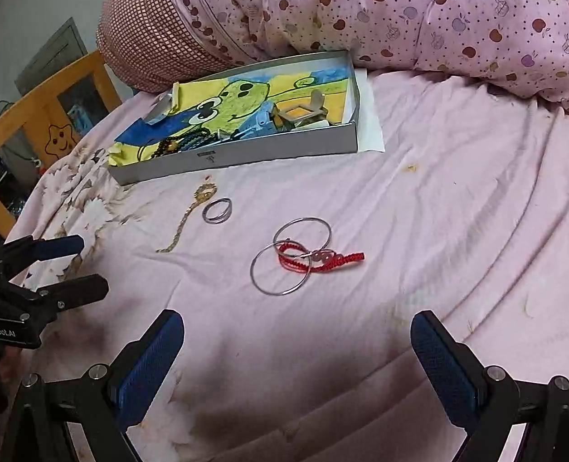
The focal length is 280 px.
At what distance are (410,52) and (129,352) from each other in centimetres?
45.2

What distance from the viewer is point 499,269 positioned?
136 millimetres

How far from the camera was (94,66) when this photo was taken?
20.17 inches

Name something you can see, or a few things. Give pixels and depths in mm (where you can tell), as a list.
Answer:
- gold chain bracelet (203, 193)
- red cord bracelet (341, 259)
- grey box (247, 154): 290 mm

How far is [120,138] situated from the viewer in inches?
14.67

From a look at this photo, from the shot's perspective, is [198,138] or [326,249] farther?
[198,138]

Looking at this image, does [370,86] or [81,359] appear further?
[370,86]

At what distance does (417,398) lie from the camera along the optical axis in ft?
0.362

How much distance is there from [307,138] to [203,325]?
194 mm

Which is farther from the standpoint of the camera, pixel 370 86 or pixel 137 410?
pixel 370 86

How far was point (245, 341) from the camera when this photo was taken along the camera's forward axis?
0.543 ft

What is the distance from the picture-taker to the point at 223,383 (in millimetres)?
149

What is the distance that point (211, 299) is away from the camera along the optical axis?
193 millimetres

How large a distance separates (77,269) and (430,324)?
1.123 feet

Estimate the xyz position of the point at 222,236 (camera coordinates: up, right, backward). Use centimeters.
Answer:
(-0.5, -5.3, -23.4)

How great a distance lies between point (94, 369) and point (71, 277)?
0.871ft

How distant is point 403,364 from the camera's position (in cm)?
12.5

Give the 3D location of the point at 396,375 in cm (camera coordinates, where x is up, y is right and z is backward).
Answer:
(-7.5, 5.8, -12.3)
